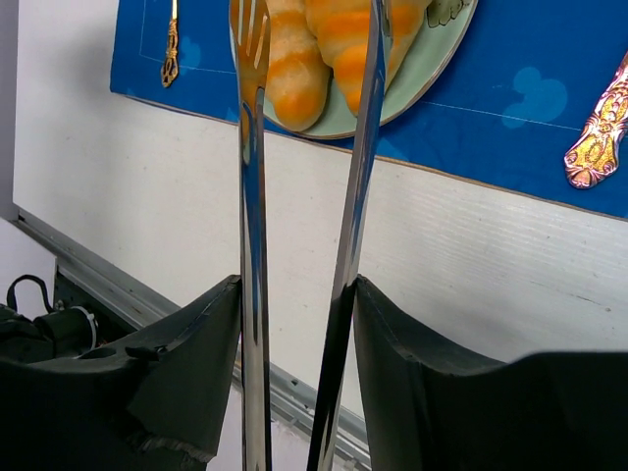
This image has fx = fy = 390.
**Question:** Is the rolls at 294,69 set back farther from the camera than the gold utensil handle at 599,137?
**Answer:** Yes

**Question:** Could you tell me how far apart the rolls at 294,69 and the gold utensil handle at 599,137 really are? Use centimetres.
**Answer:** 19.0 cm

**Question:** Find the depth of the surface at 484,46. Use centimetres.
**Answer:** 23.9 cm

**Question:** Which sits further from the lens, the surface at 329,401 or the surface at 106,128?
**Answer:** The surface at 106,128

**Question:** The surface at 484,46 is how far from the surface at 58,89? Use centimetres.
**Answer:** 53.6 cm

